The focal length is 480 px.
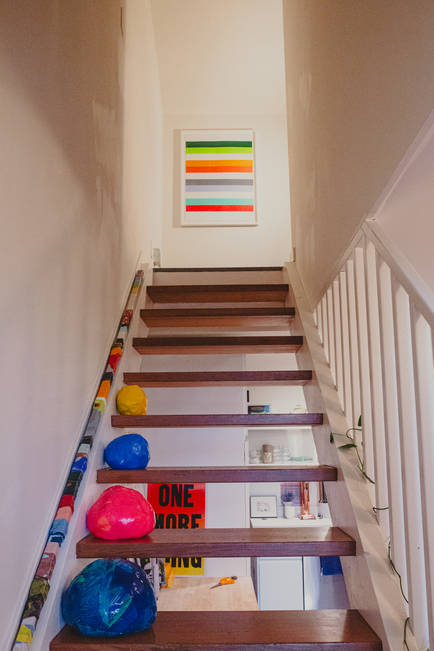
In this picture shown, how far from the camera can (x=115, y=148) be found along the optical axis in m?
2.34

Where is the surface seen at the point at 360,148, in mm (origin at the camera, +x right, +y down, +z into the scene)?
(475, -583, 1576)

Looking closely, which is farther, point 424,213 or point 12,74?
point 424,213

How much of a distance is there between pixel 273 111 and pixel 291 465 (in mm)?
4213

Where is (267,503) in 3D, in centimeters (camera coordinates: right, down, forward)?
(52, 181, 484)

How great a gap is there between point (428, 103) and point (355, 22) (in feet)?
2.69

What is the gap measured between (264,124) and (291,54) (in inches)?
71.9

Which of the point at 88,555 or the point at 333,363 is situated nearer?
the point at 88,555

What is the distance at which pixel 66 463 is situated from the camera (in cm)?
150

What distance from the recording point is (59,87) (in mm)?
1465

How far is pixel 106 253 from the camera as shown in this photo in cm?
212

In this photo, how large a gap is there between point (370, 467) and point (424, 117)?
3.43 ft

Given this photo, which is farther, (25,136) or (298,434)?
(298,434)

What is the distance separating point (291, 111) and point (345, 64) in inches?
58.1

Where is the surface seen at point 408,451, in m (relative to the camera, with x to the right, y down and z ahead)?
(0.48, 0.31, 1.20)

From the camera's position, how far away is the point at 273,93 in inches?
187

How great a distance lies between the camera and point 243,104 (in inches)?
192

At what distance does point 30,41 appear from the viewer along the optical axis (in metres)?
1.20

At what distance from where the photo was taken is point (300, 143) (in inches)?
112

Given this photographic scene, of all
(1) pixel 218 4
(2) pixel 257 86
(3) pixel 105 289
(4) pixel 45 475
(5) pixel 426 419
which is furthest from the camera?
(2) pixel 257 86

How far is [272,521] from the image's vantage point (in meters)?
4.57

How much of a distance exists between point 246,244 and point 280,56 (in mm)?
1729

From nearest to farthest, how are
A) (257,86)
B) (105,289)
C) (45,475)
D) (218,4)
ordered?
(45,475), (105,289), (218,4), (257,86)
